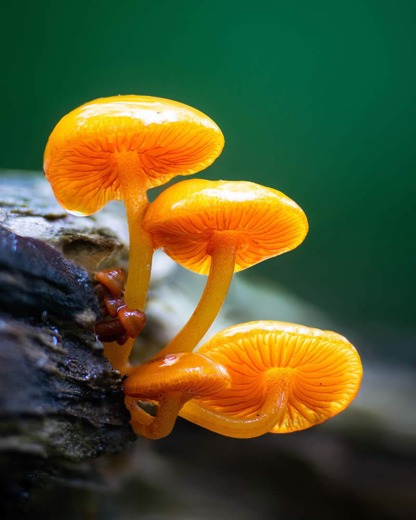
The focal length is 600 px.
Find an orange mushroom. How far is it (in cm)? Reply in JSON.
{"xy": [127, 166], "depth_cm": 7.9}
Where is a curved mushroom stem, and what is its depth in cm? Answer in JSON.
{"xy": [136, 246], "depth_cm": 7.8}
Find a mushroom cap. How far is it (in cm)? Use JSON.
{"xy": [277, 359], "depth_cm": 7.6}
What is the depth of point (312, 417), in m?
0.084
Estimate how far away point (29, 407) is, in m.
0.059
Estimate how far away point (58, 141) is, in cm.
7.1
